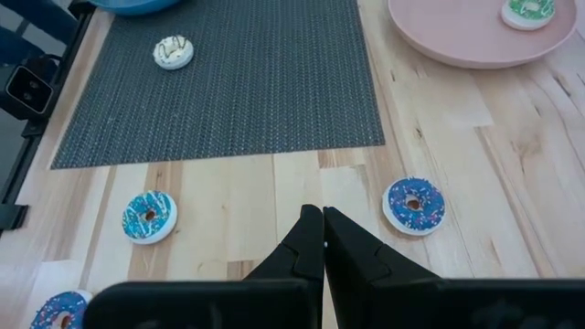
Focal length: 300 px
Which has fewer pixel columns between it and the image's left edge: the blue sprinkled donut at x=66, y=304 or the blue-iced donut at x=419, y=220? The blue sprinkled donut.
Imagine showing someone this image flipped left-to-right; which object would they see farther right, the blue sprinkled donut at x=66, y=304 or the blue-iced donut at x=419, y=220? The blue sprinkled donut.
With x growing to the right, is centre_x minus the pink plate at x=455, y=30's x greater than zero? No.
